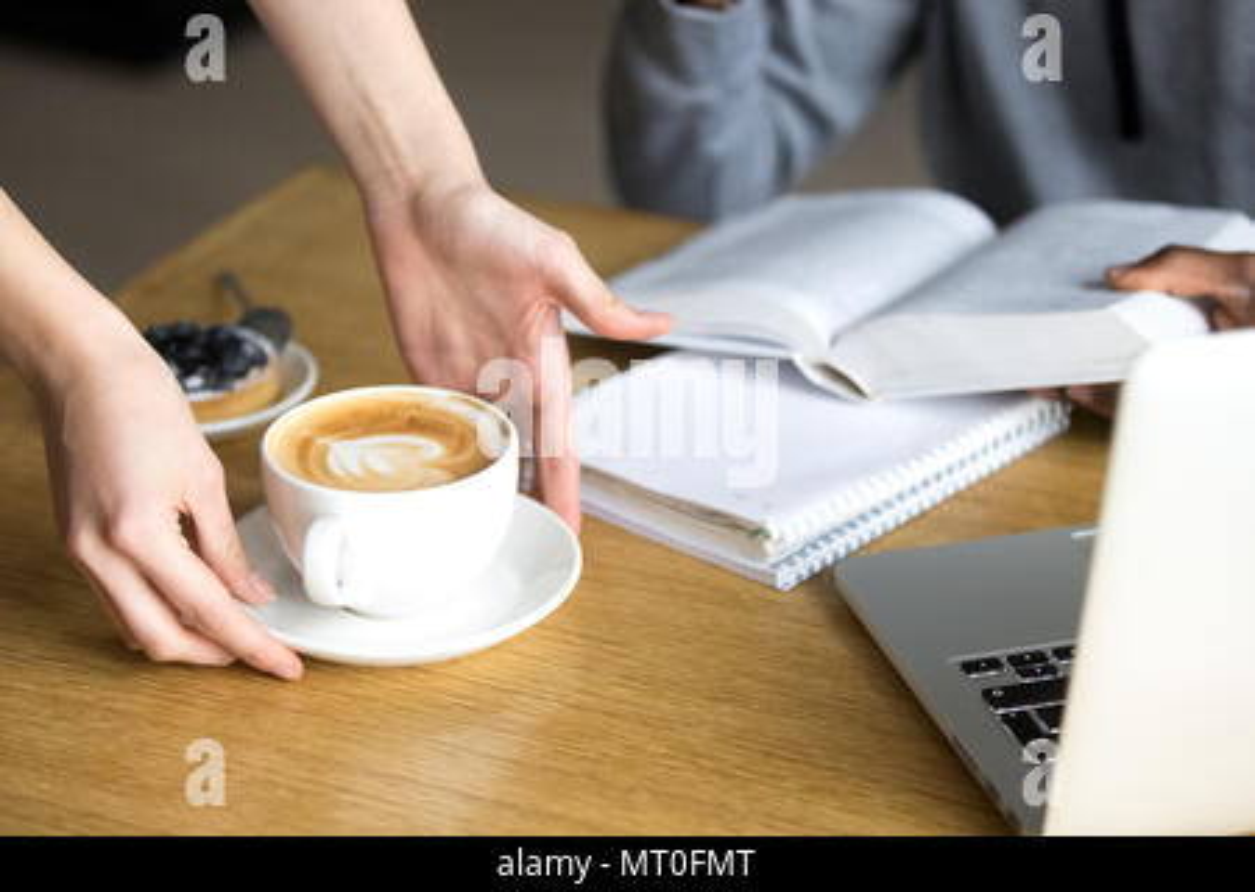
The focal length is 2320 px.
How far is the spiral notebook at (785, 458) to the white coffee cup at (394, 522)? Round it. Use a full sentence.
Going straight from the spiral notebook at (785, 458) to the white coffee cup at (394, 522) covers 26 cm.
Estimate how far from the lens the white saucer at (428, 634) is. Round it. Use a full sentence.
Looking through the camera, the white saucer at (428, 634) is about 104 cm away.
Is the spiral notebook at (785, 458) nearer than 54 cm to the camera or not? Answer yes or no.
no
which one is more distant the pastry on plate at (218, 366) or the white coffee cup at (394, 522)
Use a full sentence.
When the pastry on plate at (218, 366) and the white coffee cup at (394, 522) are compared by camera distance, the farther is the pastry on plate.
